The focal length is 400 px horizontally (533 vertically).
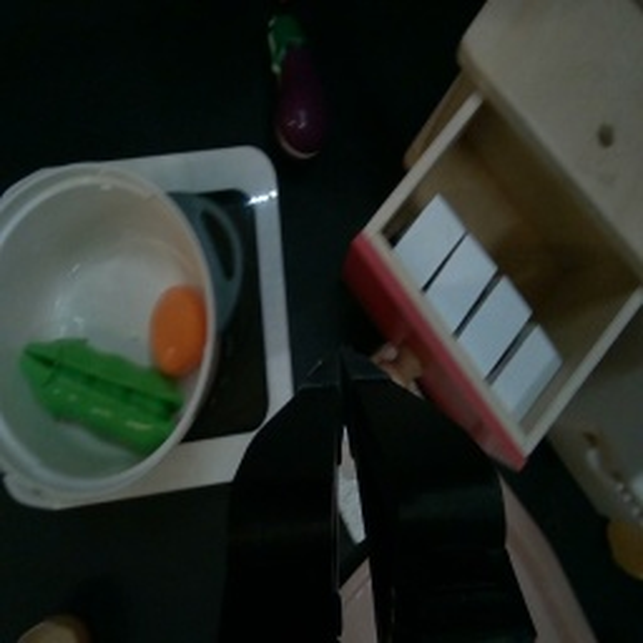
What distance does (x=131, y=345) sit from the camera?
0.811 ft

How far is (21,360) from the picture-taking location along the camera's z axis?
22.4 centimetres

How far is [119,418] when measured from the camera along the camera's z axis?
0.22m

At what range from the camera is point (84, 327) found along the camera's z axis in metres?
0.24

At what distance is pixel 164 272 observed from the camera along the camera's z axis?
0.25 meters

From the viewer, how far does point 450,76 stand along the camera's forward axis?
0.31 metres

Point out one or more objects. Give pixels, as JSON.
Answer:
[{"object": "round white plastic pot", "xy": [101, 327]}]

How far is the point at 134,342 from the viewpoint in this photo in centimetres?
24.7
